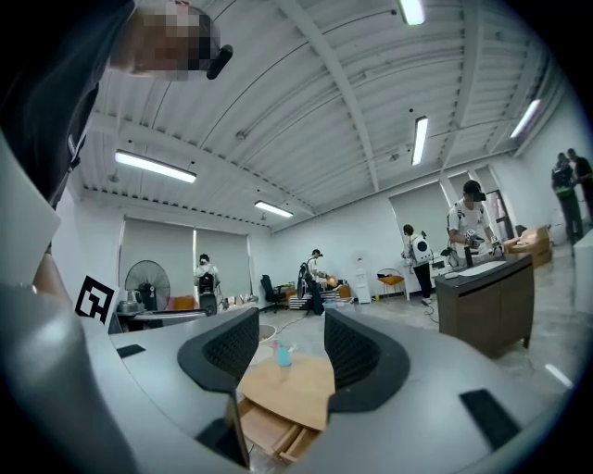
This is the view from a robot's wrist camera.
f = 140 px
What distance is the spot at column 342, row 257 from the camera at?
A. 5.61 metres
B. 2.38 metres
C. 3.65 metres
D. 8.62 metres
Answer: C
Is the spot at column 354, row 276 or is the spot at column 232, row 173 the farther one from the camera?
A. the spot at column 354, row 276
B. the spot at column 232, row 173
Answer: A
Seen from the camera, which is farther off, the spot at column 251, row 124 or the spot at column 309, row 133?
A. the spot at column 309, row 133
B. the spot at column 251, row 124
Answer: A
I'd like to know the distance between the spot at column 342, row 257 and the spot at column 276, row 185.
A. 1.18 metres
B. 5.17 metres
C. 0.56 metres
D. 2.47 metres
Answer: D
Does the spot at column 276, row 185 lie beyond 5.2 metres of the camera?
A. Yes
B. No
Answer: B
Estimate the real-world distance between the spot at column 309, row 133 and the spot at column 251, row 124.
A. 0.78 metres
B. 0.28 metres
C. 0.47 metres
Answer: A
